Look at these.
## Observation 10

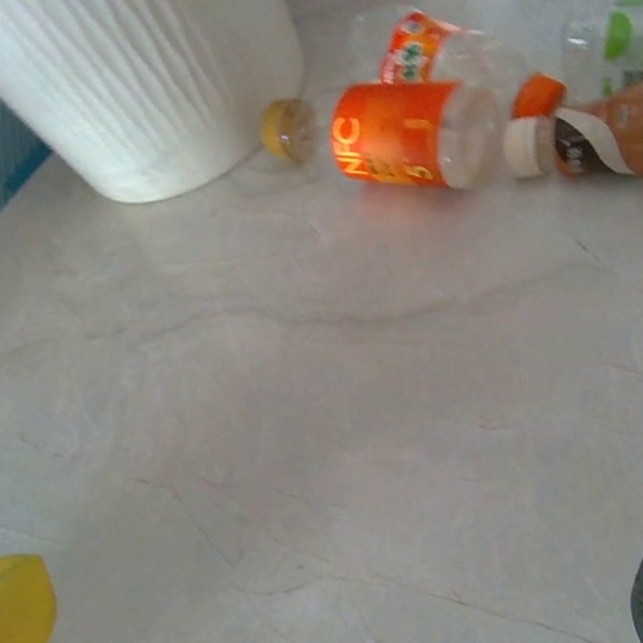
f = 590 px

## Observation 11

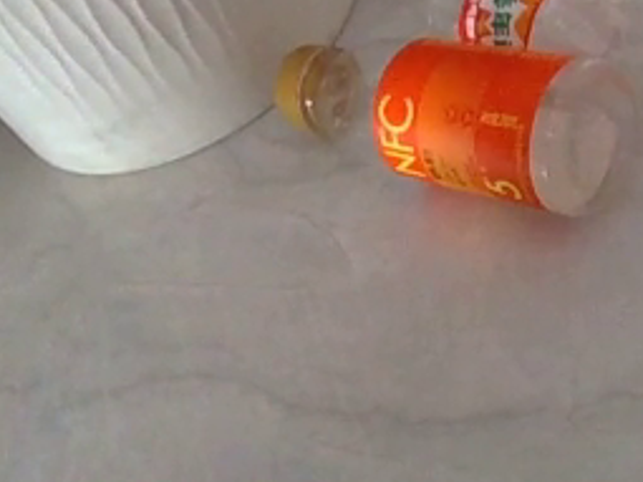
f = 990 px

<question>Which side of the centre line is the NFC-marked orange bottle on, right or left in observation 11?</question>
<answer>right</answer>
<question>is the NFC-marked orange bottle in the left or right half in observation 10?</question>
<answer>right</answer>
